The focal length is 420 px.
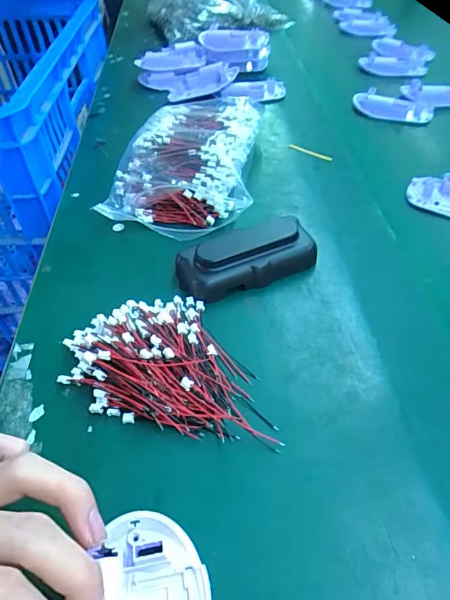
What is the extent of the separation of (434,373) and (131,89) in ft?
1.74

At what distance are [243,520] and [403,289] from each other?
206mm

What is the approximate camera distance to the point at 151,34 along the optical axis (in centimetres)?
71.8

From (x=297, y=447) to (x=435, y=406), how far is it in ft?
0.28

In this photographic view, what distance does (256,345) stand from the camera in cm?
28.4

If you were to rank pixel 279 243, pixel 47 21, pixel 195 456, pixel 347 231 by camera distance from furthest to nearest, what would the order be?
pixel 47 21
pixel 347 231
pixel 279 243
pixel 195 456

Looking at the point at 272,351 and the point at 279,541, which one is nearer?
the point at 279,541

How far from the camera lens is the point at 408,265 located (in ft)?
1.12

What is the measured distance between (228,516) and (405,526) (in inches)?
3.48

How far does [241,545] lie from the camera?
208mm

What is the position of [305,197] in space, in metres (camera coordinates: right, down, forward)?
(0.075, -0.096, 0.389)

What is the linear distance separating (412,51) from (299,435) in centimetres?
60.4

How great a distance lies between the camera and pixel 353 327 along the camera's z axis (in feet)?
0.95

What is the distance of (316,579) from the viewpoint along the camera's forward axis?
0.20 meters

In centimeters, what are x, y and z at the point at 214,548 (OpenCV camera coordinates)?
(-0.5, 12.3, 20.7)

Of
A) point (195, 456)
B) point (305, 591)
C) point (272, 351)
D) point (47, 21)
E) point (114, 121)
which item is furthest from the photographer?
point (47, 21)

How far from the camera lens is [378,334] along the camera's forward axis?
0.29 meters

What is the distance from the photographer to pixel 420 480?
0.22m

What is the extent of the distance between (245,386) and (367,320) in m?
0.10

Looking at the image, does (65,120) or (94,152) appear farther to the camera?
(65,120)

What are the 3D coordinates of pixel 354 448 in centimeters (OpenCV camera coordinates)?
(7.3, 8.4, 23.6)

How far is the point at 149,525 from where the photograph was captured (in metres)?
0.21

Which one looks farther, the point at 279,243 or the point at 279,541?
the point at 279,243
